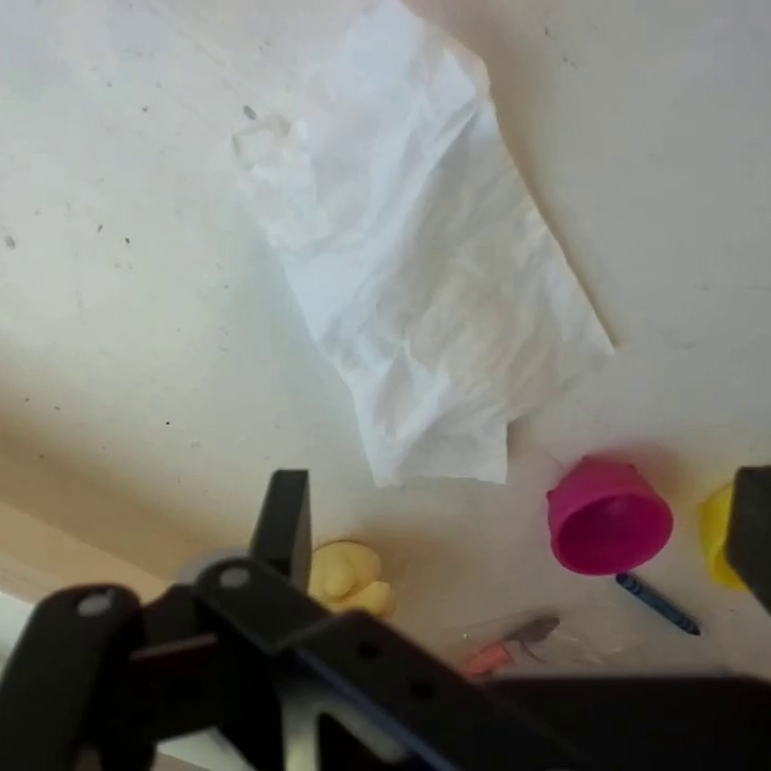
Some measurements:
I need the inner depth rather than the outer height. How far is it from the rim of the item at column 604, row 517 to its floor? 26 mm
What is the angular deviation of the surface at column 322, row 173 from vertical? 57°
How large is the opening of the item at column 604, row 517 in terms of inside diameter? 57 mm
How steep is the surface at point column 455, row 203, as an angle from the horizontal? 32°
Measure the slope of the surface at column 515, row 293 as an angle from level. 17°
